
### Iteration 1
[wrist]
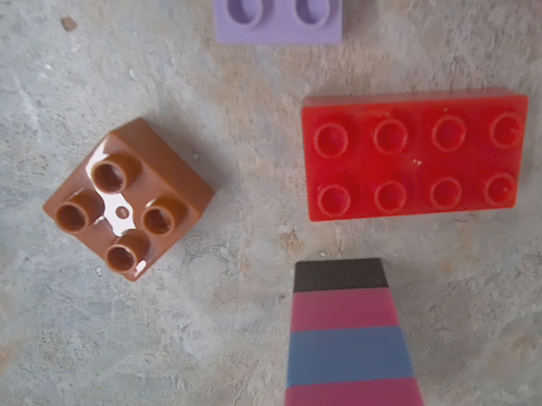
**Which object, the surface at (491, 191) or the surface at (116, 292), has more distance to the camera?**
The surface at (116, 292).

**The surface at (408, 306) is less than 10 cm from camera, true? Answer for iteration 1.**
No.

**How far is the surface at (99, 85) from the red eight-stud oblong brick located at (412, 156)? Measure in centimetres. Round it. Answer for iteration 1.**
9 cm.


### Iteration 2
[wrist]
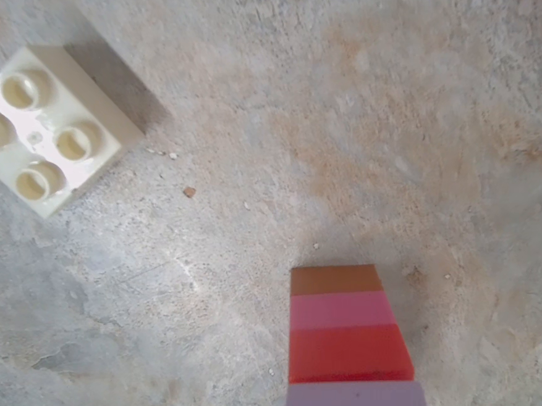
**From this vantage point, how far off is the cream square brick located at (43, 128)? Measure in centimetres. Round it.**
13 cm.

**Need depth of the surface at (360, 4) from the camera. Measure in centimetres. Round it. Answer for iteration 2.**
13 cm.


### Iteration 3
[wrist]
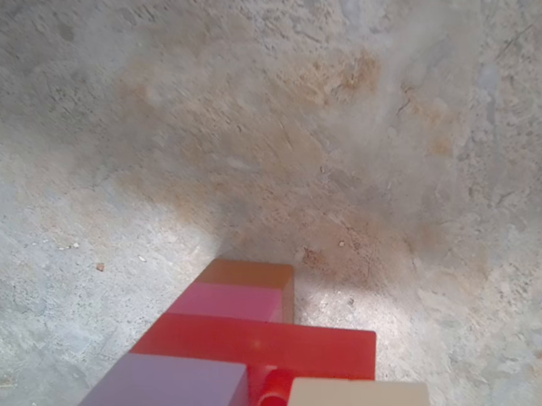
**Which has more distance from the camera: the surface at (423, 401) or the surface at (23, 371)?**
The surface at (23, 371).

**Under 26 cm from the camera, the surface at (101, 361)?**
Yes.


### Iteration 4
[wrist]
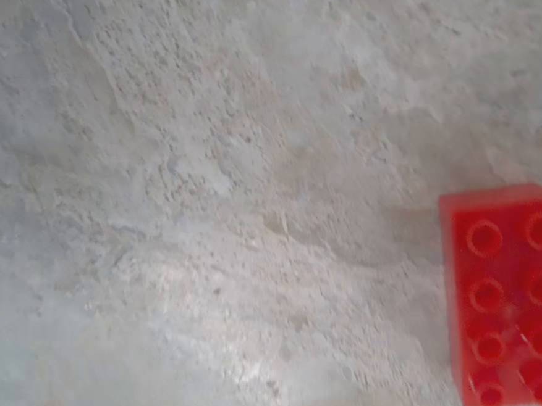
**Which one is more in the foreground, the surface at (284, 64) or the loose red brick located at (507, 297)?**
The loose red brick located at (507, 297).

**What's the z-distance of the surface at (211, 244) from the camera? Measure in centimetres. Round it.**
15 cm.

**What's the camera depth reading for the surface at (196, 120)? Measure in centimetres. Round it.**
14 cm.

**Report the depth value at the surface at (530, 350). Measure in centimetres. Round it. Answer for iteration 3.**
14 cm.

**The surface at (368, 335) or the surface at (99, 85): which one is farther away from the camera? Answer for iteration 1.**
The surface at (99, 85).

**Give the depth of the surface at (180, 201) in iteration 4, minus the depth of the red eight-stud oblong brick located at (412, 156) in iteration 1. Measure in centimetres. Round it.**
5 cm.

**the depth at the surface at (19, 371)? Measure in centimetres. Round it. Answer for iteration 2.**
17 cm.

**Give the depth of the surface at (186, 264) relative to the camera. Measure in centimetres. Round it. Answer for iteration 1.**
14 cm.

